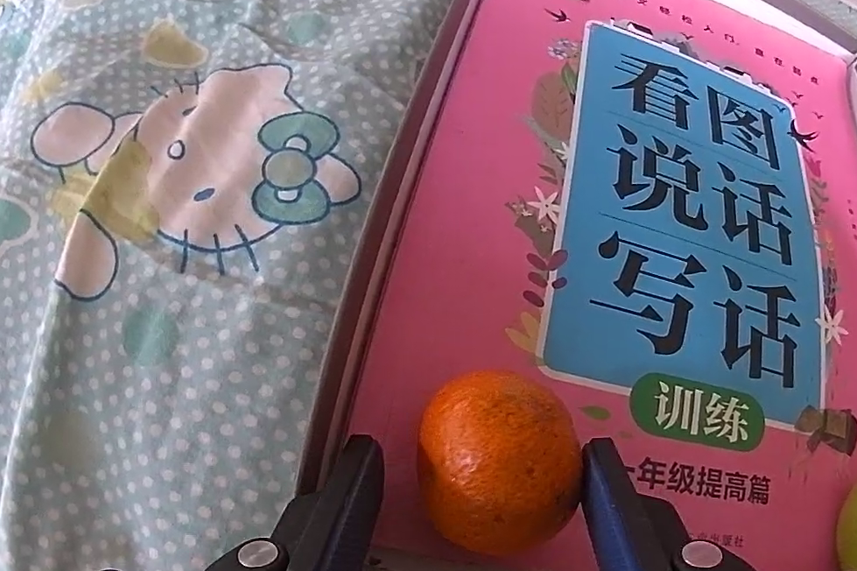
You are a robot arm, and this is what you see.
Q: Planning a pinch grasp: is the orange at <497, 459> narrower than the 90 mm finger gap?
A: yes
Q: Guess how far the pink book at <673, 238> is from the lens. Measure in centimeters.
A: Roughly 18.1 cm.
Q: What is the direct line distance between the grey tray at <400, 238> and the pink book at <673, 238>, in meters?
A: It's about 0.094 m.
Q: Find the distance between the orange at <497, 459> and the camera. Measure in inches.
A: 4.1 in or so.
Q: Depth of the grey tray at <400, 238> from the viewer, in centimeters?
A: 16.1 cm or so.
